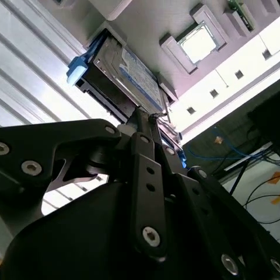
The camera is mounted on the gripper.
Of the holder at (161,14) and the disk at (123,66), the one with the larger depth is the holder.
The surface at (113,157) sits 11.0 centimetres from the camera.
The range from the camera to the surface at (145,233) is 6.5 centimetres.
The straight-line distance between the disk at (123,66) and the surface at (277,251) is 17.0 centimetres.
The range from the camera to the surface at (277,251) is 8.8 centimetres.
